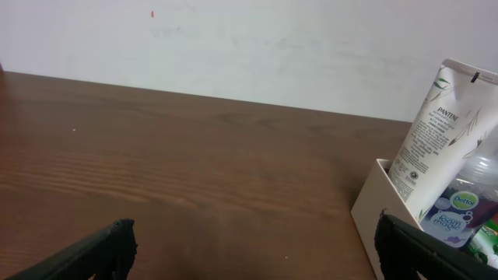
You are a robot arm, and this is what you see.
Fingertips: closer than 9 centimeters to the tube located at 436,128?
Nope.

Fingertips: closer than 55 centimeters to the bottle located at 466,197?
Yep.

